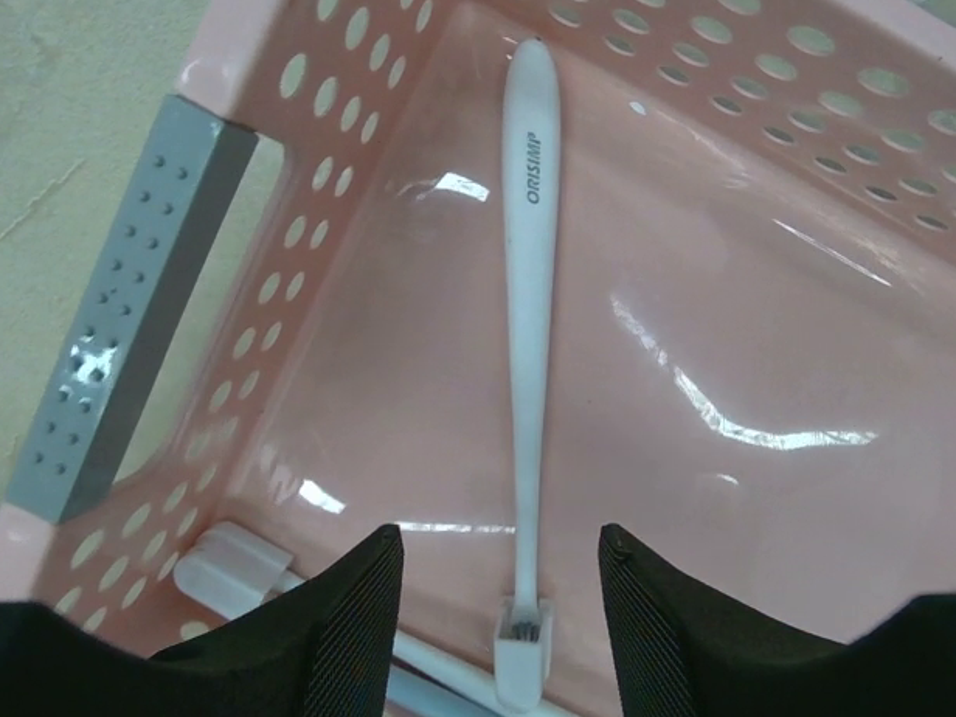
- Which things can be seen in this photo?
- A pink basket with a grey handle, white toothbrushes with head covers, a bluish handle and dark gripper fingers.
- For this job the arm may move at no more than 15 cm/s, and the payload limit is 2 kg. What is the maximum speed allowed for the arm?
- The arm may move at up to 15 cm/s.
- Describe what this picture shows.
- A white toothbrush with a covered head lies in a shiny pink basket with a grey handle, with more slim handles near the bottom and two dark gripper fingers in front.
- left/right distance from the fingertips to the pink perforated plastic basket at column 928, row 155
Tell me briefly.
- Best guess: 8.6 centimeters right.
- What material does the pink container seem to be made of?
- It seems to be made of plastic.
